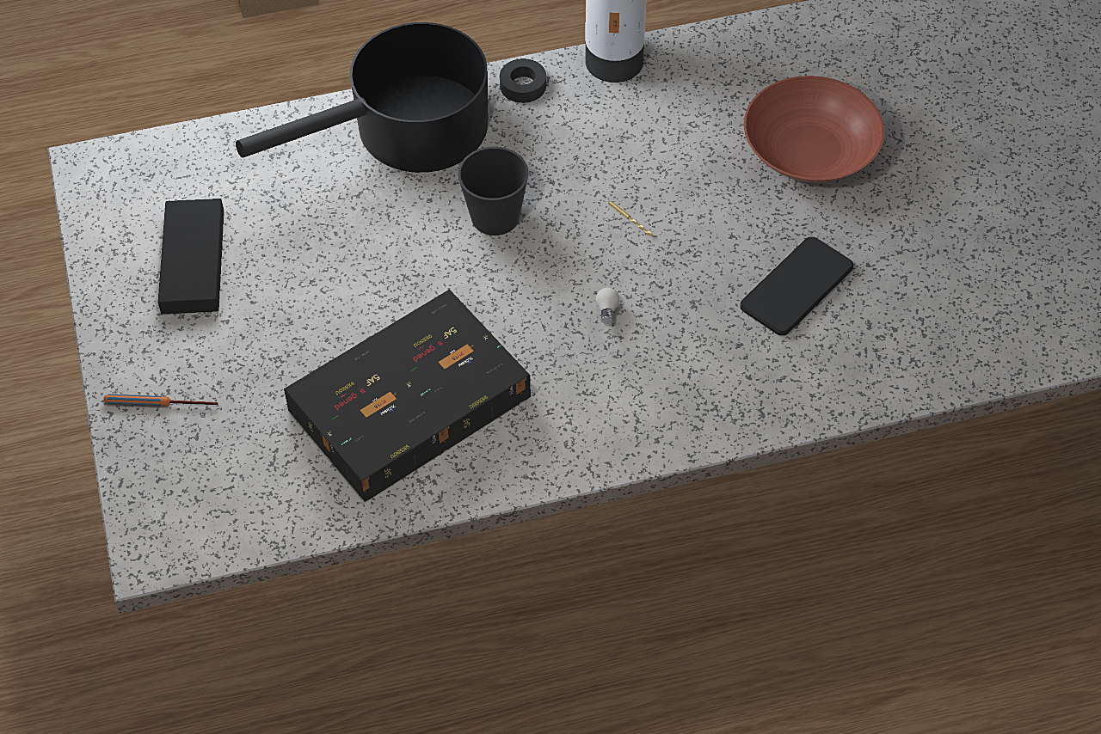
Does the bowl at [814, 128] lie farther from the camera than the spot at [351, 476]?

Yes

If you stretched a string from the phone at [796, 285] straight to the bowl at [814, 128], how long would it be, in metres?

0.26 m

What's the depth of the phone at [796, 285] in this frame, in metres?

2.28 m

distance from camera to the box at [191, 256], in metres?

2.29 m

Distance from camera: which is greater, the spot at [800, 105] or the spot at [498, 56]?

The spot at [498, 56]

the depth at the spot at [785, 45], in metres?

2.52 m

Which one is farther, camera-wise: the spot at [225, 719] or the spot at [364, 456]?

The spot at [225, 719]

